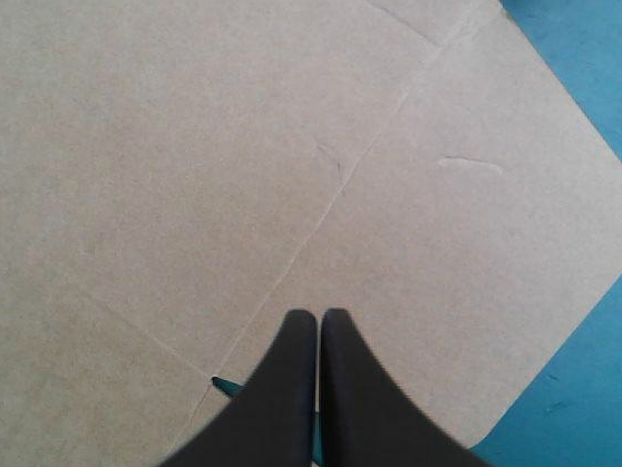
The picture puts point (70, 5) at a depth of 8.1 inches.
The picture puts point (307, 91) at a depth of 7.9 inches.
The picture puts point (70, 207) at a depth of 8.7 inches.
The picture puts point (266, 208) at a depth of 8.3 inches.
